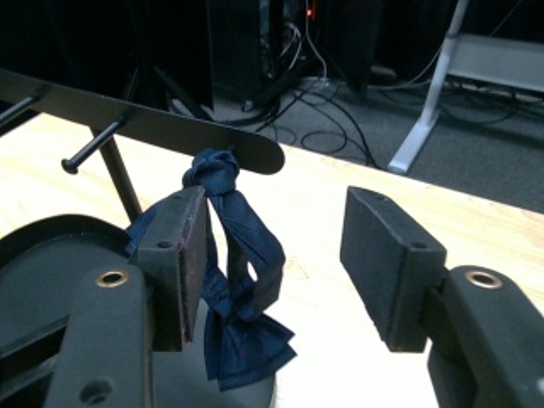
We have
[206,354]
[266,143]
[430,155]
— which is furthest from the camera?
[430,155]

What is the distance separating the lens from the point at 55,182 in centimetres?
44.4

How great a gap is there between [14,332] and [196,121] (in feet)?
0.880

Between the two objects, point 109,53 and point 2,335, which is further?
point 109,53

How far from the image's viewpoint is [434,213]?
387 millimetres

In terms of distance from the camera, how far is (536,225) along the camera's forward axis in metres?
0.373

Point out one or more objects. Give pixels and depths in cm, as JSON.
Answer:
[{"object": "black metal peg rack", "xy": [114, 116], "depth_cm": 19.3}]

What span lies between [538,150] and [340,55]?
2.840 ft

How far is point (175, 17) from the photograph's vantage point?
1482mm

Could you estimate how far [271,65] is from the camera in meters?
1.716

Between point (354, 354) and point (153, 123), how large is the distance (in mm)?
221

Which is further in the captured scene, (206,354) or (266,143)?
(206,354)

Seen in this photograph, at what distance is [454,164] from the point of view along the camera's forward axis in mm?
1437

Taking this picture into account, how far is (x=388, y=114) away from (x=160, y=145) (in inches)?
64.71

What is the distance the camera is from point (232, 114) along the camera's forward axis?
1.726 metres

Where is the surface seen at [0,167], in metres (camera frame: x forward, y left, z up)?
(0.471, 0.367, 0.050)

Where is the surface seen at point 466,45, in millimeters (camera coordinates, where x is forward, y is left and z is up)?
(1345, -680, 559)

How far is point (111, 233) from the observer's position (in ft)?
1.169
